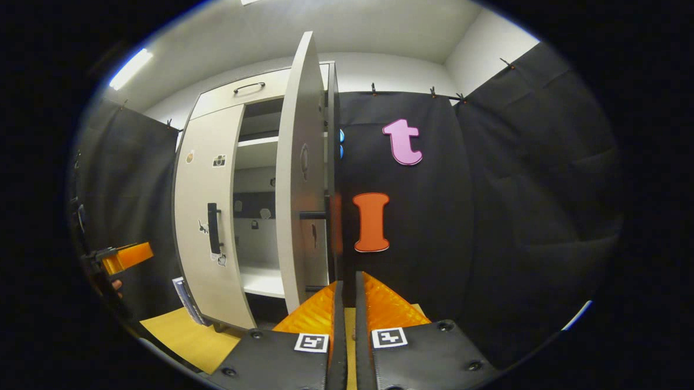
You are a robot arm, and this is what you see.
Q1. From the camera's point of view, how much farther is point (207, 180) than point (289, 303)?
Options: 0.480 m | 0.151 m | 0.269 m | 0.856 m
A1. 0.269 m

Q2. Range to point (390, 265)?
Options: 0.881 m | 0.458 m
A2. 0.881 m

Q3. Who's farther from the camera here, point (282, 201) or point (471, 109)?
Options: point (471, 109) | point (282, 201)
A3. point (471, 109)

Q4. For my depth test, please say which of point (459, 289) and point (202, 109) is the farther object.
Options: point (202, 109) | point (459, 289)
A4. point (459, 289)

